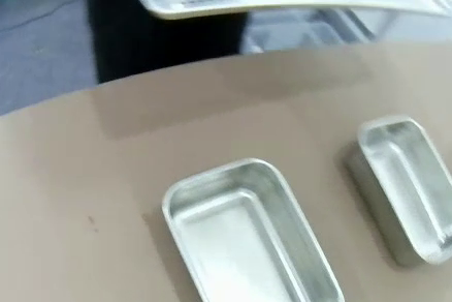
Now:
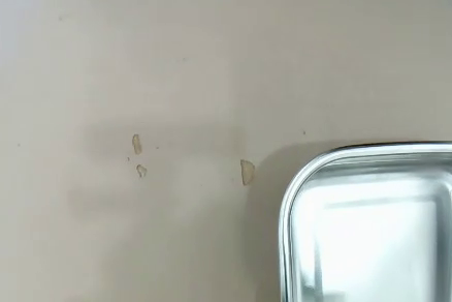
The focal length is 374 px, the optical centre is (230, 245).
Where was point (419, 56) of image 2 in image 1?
[322, 158]
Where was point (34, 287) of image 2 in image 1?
out of view
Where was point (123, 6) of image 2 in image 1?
[149, 137]
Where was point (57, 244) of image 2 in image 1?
[112, 287]
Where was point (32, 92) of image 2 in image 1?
[91, 187]
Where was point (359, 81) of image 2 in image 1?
[289, 177]
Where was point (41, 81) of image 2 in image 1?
[98, 180]
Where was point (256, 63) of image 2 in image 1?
[231, 172]
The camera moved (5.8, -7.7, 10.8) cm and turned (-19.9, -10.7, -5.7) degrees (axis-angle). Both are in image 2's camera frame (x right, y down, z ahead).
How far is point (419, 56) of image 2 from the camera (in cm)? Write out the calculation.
Same point in image 1: (322, 158)
Lens distortion: too large to triangulate
Depth by eye ≈ 17.3 cm
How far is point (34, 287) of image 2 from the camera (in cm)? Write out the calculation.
Same point in image 1: out of view, so can't triangulate
Depth by eye ≈ 19.7 cm
